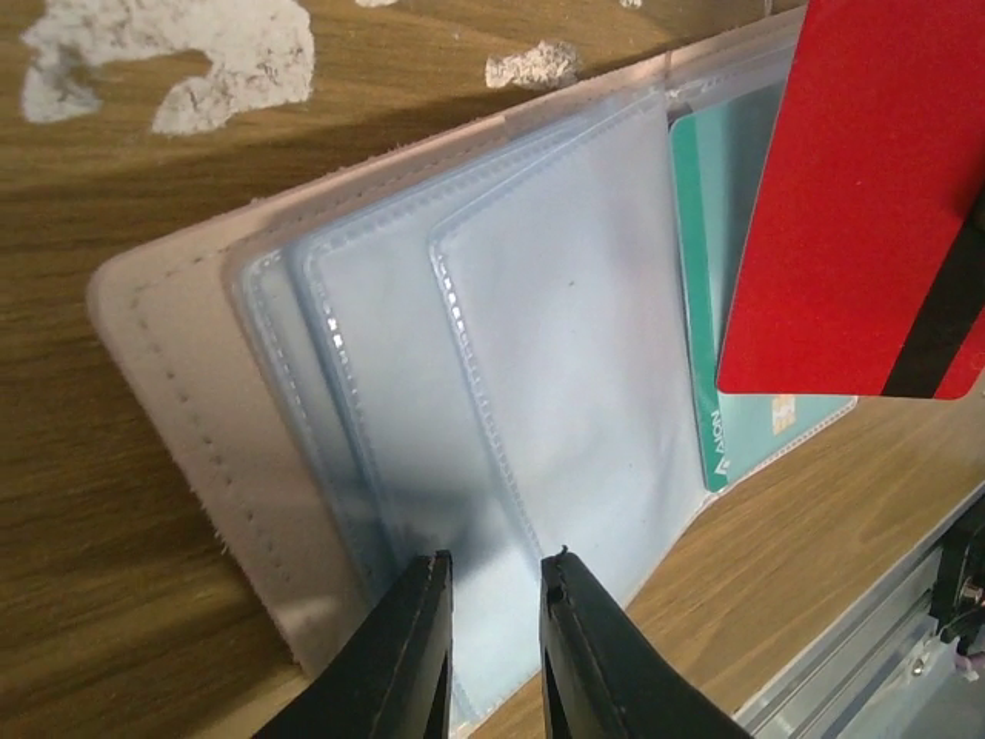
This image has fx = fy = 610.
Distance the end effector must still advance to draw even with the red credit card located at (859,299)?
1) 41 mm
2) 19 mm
1
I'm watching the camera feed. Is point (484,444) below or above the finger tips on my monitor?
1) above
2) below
1
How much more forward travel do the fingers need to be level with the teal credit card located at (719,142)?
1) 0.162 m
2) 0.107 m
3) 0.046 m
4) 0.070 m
3
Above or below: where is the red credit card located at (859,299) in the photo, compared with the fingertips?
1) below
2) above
2
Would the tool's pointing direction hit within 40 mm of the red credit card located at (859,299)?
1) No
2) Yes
1
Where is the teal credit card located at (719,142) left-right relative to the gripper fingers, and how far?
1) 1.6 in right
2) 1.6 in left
1
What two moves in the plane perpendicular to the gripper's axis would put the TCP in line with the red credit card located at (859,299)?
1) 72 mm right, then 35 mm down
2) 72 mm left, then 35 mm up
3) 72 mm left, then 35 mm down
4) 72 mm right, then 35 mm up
4
